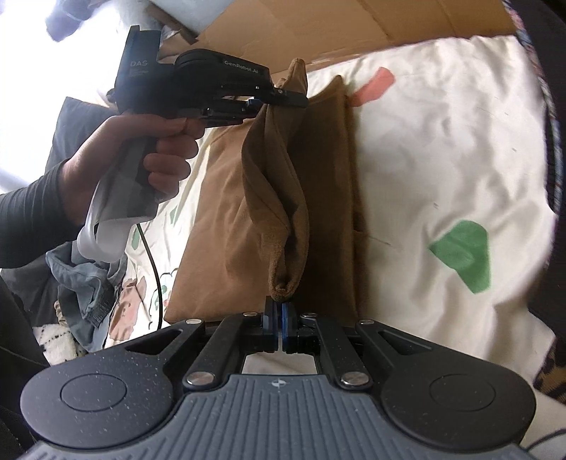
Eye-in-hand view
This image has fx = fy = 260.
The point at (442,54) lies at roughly 20 centimetres from the camera.
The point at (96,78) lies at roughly 74 centimetres from the camera.
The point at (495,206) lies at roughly 14 centimetres from the camera.
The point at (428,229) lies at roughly 17 centimetres from the camera.
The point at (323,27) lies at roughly 34 centimetres from the camera.
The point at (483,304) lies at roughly 13 centimetres from the camera.
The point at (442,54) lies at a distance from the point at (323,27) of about 23 centimetres.
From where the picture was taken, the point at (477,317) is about 13 centimetres away.
